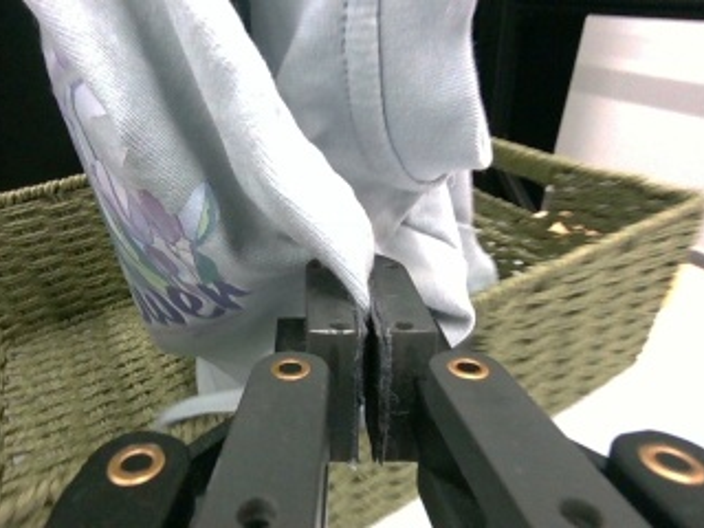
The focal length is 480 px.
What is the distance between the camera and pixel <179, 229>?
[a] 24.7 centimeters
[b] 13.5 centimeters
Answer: b
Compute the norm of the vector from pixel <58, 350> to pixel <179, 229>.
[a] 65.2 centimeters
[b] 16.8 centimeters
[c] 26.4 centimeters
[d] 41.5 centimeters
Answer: c
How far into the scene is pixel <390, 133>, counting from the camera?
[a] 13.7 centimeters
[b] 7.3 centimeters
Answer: a
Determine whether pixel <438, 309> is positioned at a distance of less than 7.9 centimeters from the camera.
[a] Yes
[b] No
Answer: b
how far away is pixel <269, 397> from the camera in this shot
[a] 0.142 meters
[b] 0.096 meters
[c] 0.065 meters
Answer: c
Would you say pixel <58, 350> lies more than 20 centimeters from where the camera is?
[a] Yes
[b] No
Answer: a
